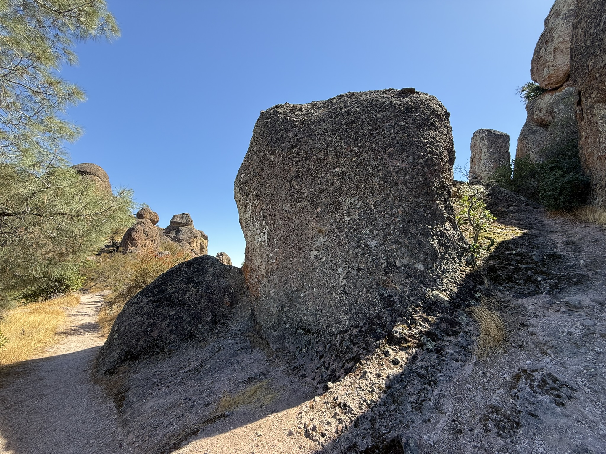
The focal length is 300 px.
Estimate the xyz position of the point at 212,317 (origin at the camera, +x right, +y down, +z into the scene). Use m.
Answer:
(-1.59, 1.60, 5.23)

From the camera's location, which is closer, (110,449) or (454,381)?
(454,381)

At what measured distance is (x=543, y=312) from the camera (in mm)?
3133

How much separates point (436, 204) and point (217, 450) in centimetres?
360

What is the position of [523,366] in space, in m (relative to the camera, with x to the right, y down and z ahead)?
(1.90, 1.20, 2.56)

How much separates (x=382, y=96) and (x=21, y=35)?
564cm

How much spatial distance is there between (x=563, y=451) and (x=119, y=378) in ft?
17.2

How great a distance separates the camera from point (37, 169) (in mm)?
4543

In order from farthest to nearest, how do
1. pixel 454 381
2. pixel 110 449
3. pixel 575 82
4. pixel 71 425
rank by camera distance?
pixel 575 82 → pixel 71 425 → pixel 110 449 → pixel 454 381

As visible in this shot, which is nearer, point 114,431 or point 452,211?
point 114,431

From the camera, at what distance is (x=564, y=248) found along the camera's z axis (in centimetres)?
424

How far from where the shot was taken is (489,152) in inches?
597

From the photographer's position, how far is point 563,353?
2553mm

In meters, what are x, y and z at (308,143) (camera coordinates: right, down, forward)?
(0.09, -1.30, 4.65)

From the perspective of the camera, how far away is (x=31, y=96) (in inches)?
194

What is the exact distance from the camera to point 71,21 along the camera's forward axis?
5273 millimetres

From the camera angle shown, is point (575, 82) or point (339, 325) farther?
point (575, 82)

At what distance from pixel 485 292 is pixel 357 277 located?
155 cm

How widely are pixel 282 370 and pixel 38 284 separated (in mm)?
4744

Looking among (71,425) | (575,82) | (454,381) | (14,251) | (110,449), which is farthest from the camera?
(575,82)

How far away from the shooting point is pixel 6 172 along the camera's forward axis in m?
4.32

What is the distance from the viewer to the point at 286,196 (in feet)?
15.4

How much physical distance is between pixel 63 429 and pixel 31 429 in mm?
412
